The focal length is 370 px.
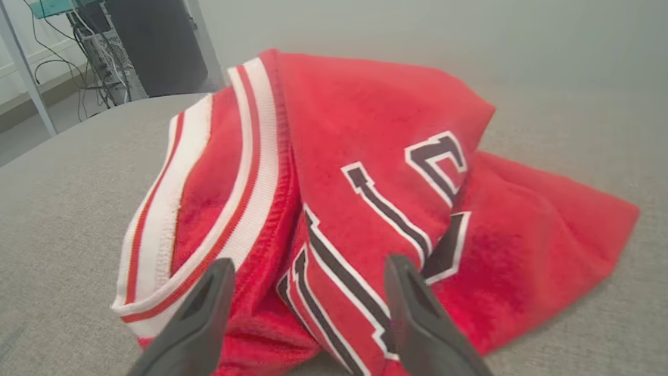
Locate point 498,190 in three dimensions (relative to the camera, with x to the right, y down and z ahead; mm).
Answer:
(66, 1, 156)

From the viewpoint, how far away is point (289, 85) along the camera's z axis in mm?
158

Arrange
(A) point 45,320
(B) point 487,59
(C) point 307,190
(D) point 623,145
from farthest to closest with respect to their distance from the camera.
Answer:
(B) point 487,59 → (D) point 623,145 → (A) point 45,320 → (C) point 307,190

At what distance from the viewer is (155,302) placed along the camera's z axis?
132 millimetres

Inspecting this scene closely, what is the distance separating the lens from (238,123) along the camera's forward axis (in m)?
0.161

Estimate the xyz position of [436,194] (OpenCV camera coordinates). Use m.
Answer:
(0.038, 0.002, 0.142)

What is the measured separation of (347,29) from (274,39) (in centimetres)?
14.5

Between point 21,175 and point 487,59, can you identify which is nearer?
point 21,175

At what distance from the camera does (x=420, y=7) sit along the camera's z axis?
587 millimetres

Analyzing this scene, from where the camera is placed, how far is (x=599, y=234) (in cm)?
17.0

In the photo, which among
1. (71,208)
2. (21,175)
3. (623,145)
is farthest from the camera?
(21,175)

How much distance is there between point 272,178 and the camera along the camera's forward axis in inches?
5.80

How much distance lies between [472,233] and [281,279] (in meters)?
0.076

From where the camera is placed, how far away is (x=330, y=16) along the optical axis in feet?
2.110

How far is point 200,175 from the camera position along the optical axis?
0.151 metres

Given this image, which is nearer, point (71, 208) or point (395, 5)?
point (71, 208)

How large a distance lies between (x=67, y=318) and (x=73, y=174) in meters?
0.207

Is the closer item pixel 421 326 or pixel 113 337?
pixel 421 326

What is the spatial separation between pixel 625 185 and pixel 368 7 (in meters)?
0.509

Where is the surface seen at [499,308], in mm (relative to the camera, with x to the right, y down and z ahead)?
(62, 46, 144)

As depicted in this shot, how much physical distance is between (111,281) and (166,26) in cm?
125.3

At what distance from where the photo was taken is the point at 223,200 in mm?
145
